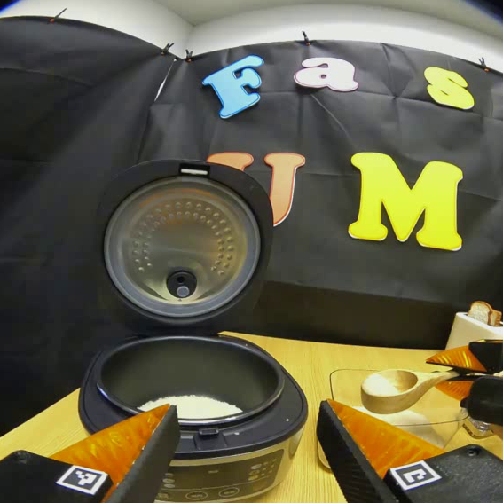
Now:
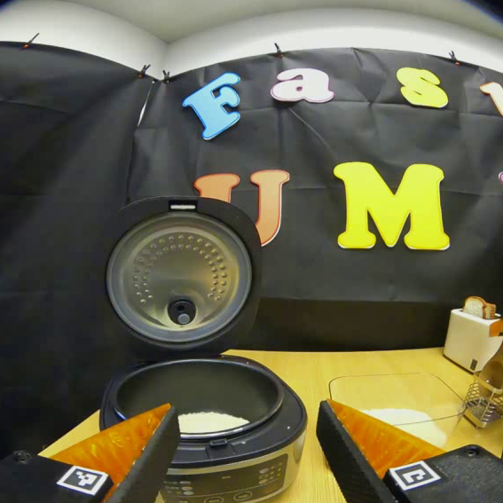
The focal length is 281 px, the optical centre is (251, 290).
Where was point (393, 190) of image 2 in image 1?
[410, 184]
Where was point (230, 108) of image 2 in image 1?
[250, 89]
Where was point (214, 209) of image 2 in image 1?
[227, 177]
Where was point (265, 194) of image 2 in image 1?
[278, 176]
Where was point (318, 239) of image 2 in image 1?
[329, 226]
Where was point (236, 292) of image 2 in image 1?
[241, 268]
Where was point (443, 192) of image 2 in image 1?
[460, 193]
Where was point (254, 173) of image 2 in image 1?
[268, 154]
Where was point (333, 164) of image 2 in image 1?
[351, 153]
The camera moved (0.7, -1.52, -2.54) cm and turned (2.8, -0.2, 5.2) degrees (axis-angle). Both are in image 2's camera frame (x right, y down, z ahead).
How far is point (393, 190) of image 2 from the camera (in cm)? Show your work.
Match in image 1: (410, 184)
Lens distortion: too large to triangulate
Depth ≈ 63.3 cm
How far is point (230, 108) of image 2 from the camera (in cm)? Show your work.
Match in image 1: (250, 89)
Lens distortion: too large to triangulate
Depth ≈ 77.3 cm
